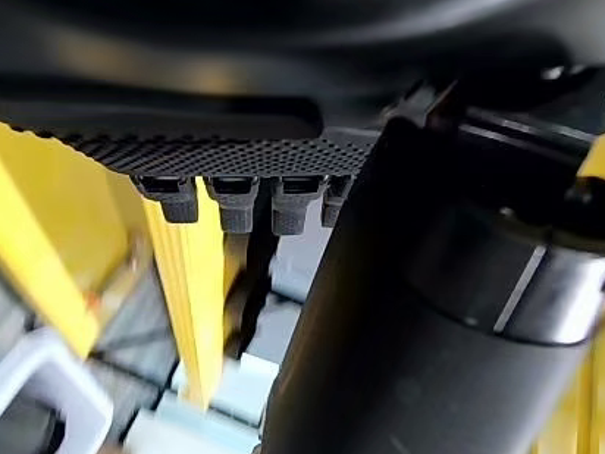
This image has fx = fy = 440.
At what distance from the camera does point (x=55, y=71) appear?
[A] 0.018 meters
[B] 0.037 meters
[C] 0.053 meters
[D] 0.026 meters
C
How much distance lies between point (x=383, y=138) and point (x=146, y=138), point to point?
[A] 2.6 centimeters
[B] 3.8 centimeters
B
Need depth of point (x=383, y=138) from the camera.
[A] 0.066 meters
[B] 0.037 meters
A
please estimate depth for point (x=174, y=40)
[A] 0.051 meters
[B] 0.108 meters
A
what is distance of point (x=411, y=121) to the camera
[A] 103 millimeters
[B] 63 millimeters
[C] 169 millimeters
B
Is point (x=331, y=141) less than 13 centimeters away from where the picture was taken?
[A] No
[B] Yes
B
